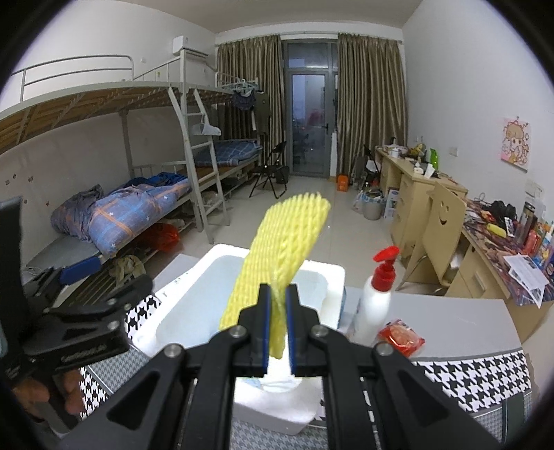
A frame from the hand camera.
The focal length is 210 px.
Query: distance camera the point at 310,175
Give it in cm.
Result: 382
Query: distance camera the point at 267,124
Give it in cm.
Result: 322
Query: distance camera the point at 255,154
Give it in cm.
Result: 332
